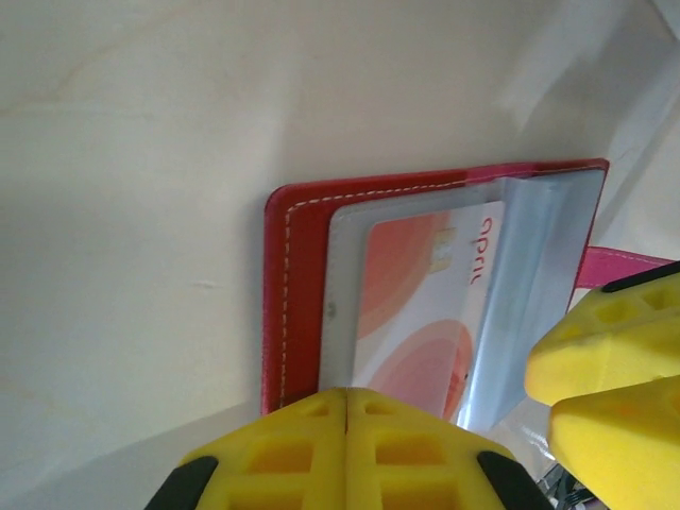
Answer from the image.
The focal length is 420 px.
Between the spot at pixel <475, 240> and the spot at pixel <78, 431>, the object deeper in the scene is the spot at pixel <475, 240>.
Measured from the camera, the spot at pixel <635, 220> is 237 millimeters away.
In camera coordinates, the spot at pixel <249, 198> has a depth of 73 millimeters.
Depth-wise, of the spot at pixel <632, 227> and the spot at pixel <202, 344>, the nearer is the spot at pixel <202, 344>.
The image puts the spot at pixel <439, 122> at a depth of 99 millimeters.
